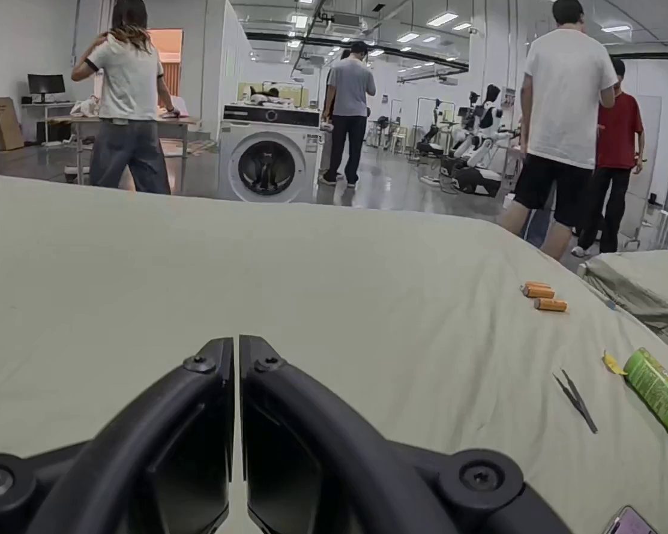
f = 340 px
Relative to the camera, the spot at (x=473, y=14) sits at a depth of 559 centimetres.
The estimated depth of the spot at (x=475, y=97) from the camera is 511 centimetres.
The spot at (x=292, y=146) appears at a camera distance of 189 centimetres.
Between the spot at (x=40, y=177) and the spot at (x=360, y=395), the one more in the foreground is the spot at (x=360, y=395).
The depth gap between the spot at (x=34, y=242) and the farther spot at (x=132, y=195) is 35 centimetres.
The distance of the spot at (x=132, y=195) from the spot at (x=475, y=97) is about 586 centimetres.
Straight-line distance, the spot at (x=473, y=14) to the spot at (x=40, y=177): 818 centimetres.
Taking depth into account, the spot at (x=360, y=395) and the spot at (x=292, y=146) are 176 centimetres apart.
